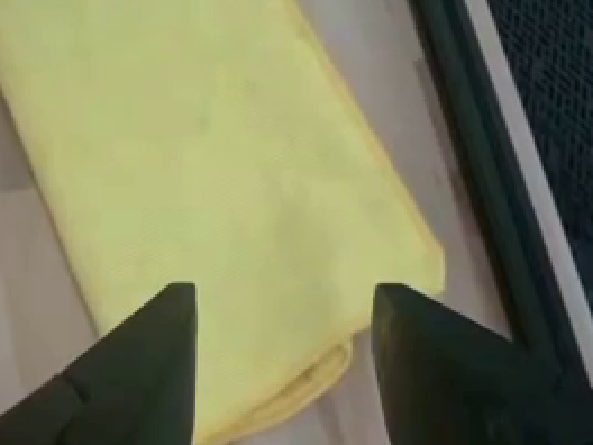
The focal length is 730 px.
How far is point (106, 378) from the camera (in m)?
0.073
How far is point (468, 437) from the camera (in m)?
0.075
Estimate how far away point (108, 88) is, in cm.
34.3
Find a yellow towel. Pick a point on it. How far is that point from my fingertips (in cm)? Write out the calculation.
Where the fingertips would meet: at (287, 307), depth ≈ 10.9 cm
Yellow towel: at (221, 183), depth ≈ 33.9 cm
Forward = object depth - fingertip depth = 33.9 - 10.9 = 23.0 cm
Right of the fingertips ≈ -0.8 cm
Down from the fingertips ≈ -1.9 cm
Total distance = √(forward² + right² + down²) = √(23.0² + (-0.8)² + (-1.9)²) = 23.1 cm
